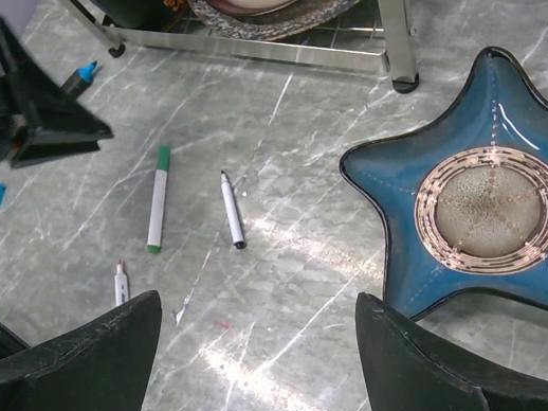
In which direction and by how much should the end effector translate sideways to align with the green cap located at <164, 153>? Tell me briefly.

Should be 0.117 m left.

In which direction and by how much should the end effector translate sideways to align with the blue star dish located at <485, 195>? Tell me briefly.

Should be 0.171 m right.

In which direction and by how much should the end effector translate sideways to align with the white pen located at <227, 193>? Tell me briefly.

Should be 0.039 m left.

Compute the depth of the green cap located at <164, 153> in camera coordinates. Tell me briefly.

Depth: 0.468 m.

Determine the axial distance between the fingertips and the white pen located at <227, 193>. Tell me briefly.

The white pen located at <227, 193>: 0.232 m.

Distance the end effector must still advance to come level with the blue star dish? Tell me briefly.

That'd be 0.160 m.

